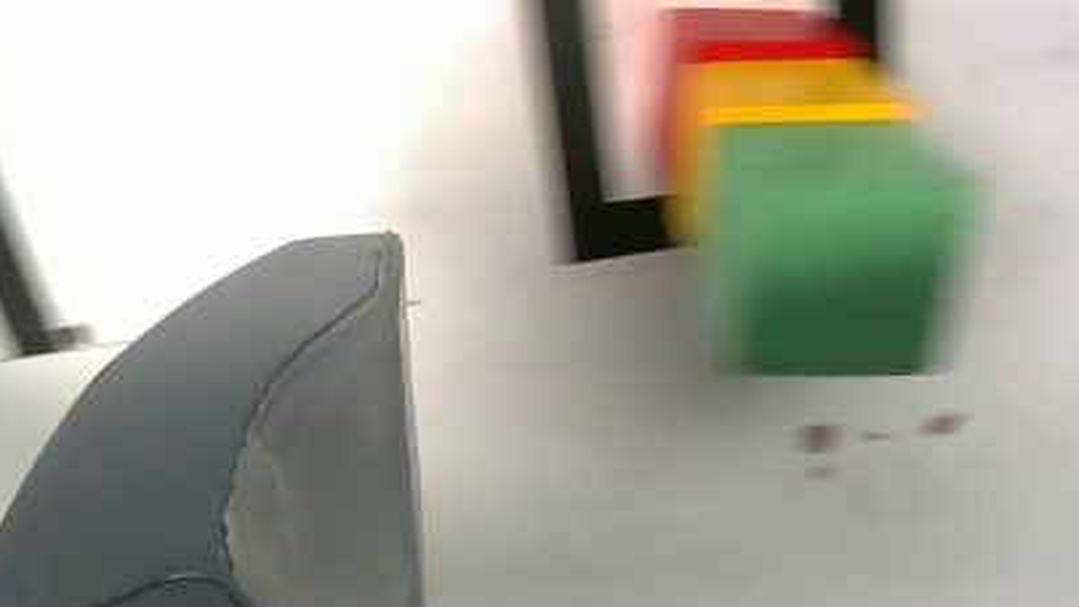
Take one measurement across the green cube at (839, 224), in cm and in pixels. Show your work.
Actual span: about 4.9 cm
Endpoints: (839, 126), (839, 374)
Span in the image = 374 - 126 = 248 px
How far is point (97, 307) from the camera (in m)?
0.344
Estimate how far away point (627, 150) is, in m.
0.307
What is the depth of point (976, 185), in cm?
30.3
